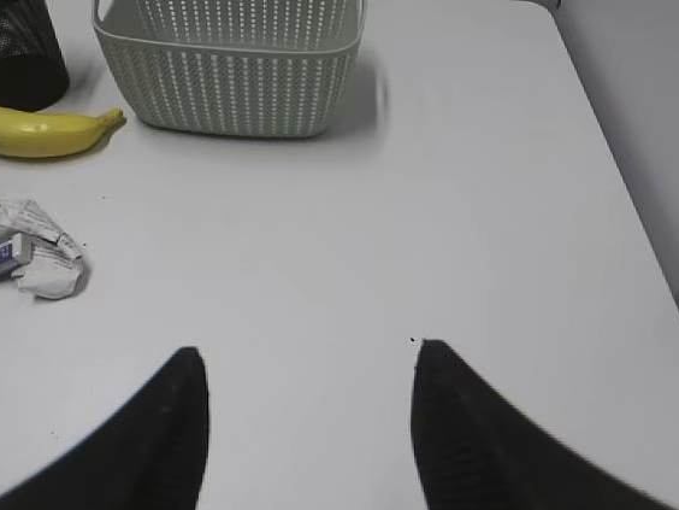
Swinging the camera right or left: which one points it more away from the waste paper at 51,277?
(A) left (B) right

B

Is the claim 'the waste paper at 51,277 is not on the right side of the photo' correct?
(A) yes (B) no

A

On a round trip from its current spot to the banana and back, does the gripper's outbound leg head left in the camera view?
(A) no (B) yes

B

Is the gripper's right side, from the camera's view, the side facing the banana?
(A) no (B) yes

A

